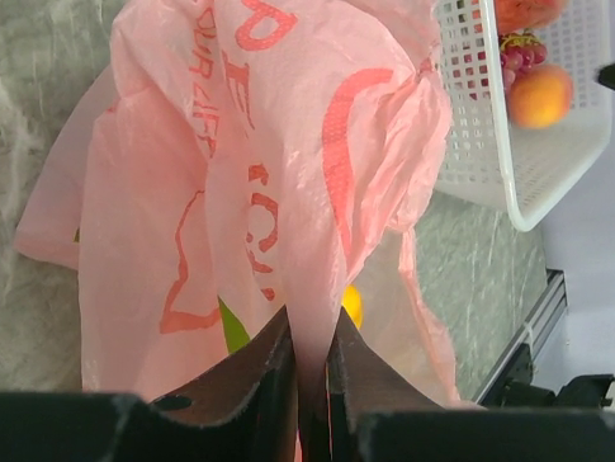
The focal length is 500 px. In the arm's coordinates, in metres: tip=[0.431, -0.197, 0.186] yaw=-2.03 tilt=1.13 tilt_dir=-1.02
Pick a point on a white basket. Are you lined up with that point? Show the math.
White basket: at (504, 168)
Going straight down, the gripper lands at: (87, 282)
Gap right in the picture ≈ 0.287 m
Gap up in the picture ≈ 0.086 m
Picture right, in the arm's axes = (cos(yaw), sin(yaw)) = (cos(-2.03), sin(-2.03)) = (-0.443, -0.896)
Picture up, in the arm's axes = (-sin(yaw), cos(yaw)) = (0.896, -0.443)
Move = gap right × picture right + gap up × picture up = 0.287 × (-0.443, -0.896) + 0.086 × (0.896, -0.443) = (-0.050, -0.295) m
Goal = tip + move = (0.431, -0.197) + (-0.050, -0.295) = (0.381, -0.492) m
Distance to move = √((-0.050)² + (-0.295)²) = 0.299 m
Lined up (within 0.02 m)? 0.299 ≥ 0.02, so no
